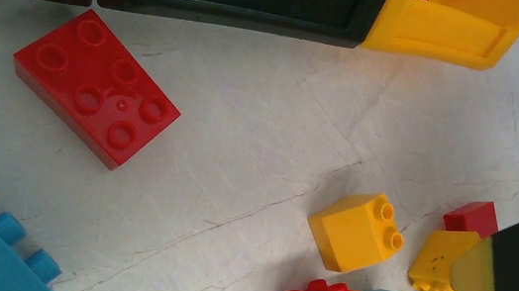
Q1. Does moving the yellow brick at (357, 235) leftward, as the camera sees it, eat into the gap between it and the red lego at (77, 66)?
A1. yes

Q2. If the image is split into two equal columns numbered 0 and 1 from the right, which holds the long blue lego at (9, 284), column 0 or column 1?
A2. column 1

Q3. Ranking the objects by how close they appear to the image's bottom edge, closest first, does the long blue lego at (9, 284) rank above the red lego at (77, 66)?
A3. yes

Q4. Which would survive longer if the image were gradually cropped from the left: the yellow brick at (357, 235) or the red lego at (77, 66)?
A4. the yellow brick

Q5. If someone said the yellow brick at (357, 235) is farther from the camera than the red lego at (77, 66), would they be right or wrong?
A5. right

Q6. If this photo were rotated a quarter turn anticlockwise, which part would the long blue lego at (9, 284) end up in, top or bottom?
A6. bottom

